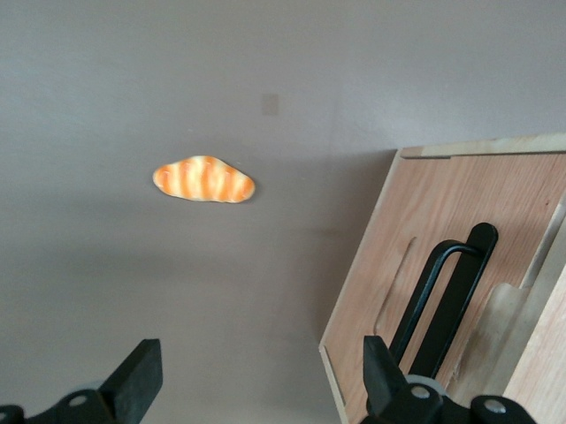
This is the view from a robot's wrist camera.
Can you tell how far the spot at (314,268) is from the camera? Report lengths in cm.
53.2 centimeters
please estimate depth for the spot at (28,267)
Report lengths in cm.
49.7 centimeters
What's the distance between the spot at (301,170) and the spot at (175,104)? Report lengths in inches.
7.9 inches
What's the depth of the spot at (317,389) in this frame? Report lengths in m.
0.569 meters
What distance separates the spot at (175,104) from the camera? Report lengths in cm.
47.8 centimeters
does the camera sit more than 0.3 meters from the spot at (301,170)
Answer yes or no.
yes
